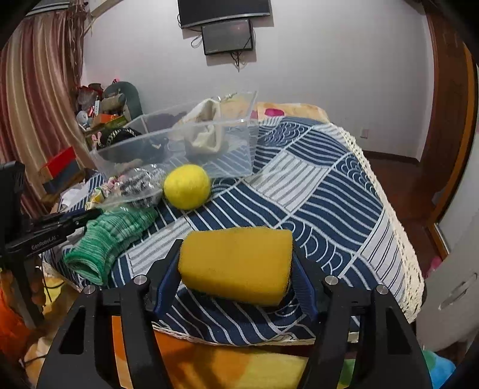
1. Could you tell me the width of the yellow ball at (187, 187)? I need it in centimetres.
4.6 cm
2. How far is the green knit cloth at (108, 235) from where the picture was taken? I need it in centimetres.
14.6 cm
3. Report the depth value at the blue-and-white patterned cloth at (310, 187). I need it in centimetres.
17.7 cm
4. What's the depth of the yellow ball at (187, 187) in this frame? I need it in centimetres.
16.8 cm
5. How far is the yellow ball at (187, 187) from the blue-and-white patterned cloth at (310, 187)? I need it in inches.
4.8 in
